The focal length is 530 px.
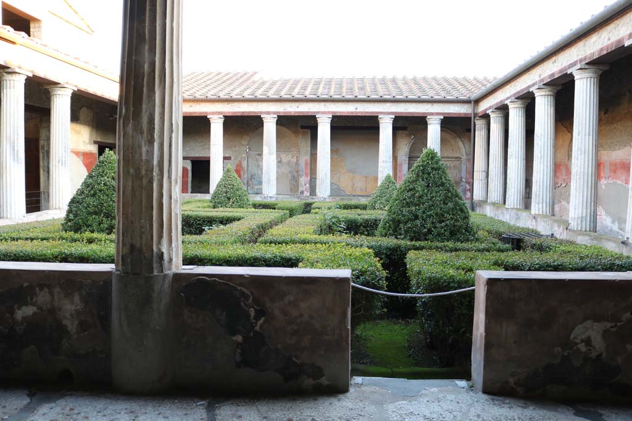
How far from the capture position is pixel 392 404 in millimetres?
2588

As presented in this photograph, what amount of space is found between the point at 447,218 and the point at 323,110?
11.6 metres

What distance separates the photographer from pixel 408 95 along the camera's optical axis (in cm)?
1659

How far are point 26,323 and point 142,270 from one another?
688 mm

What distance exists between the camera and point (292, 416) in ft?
7.88

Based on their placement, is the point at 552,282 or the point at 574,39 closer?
the point at 552,282

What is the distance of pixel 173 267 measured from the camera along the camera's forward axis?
9.09 feet

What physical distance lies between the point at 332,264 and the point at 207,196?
592 inches

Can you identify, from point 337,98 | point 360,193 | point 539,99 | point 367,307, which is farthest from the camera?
point 360,193

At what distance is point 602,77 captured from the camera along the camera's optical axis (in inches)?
456

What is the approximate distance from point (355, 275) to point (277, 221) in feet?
15.2

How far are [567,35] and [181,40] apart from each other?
827 cm

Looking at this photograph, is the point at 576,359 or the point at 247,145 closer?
the point at 576,359

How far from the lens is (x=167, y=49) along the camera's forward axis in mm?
2707

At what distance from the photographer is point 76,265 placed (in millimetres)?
2910

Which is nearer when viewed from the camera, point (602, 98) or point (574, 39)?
point (574, 39)

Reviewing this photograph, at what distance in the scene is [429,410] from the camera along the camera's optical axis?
251cm

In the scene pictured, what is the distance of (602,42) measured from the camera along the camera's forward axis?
8.33m

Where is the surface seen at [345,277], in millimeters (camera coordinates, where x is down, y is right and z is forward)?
(337, 150, 2672)

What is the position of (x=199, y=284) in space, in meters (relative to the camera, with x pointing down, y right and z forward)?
(0.38, -0.60, 2.71)

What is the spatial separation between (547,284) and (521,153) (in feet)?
37.1

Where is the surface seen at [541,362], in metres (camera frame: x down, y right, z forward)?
(0.75, 1.12, 2.64)

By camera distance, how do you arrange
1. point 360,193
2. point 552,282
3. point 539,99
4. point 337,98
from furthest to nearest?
point 360,193
point 337,98
point 539,99
point 552,282
